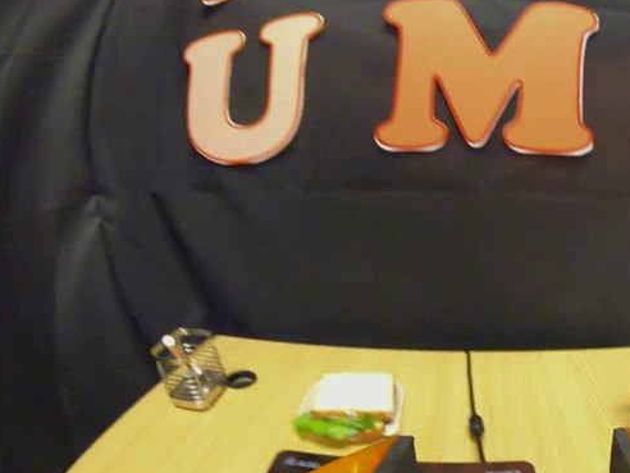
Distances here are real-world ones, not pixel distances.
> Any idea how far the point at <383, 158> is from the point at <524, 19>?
33.1 centimeters
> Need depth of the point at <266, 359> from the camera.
70.1 centimeters
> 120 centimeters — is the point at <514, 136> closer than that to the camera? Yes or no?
yes
